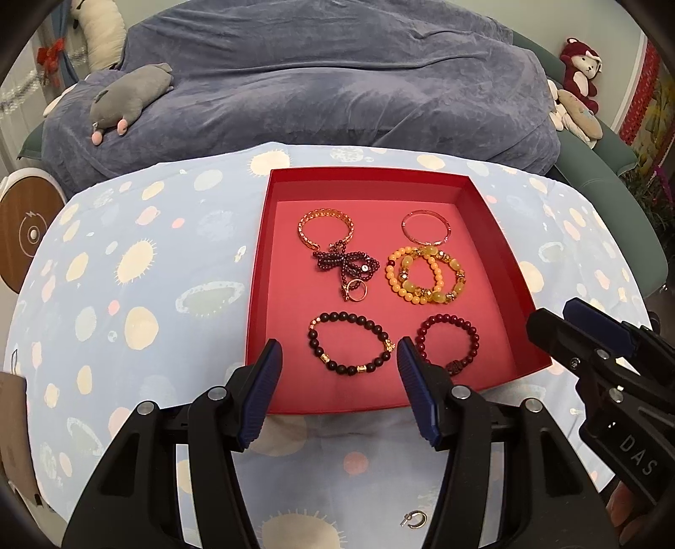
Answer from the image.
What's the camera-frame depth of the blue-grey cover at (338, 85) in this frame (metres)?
Roughly 0.679 metres from the viewpoint.
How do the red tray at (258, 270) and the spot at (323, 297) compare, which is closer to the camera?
The red tray at (258, 270) is in front.
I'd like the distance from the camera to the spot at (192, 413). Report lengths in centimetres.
Close to 6.2 centimetres.
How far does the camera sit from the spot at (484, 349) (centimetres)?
Close to 21.1 centimetres.
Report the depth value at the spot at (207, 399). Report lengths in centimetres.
6.9 centimetres or so.
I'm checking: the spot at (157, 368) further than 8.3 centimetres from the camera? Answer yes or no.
yes
